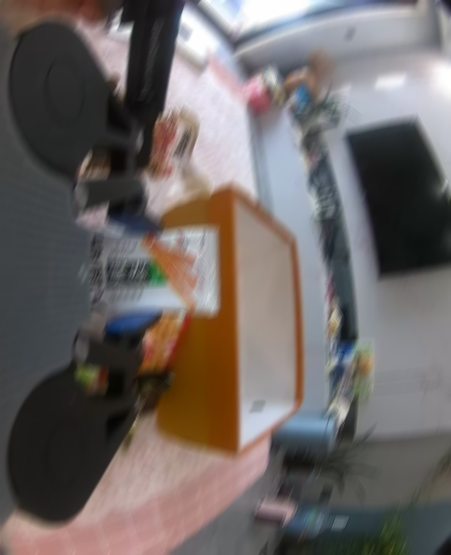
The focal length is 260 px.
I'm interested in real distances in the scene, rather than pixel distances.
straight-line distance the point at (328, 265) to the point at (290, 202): 1.8ft.
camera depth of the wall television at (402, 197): 4.7ft.
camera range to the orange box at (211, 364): 0.8ft.
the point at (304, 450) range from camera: 4.2ft.
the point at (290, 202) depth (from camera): 5.8ft.
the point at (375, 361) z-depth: 4.9ft.
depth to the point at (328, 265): 6.0ft.
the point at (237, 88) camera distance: 2.2ft.
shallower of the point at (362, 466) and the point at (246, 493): The point at (246, 493).
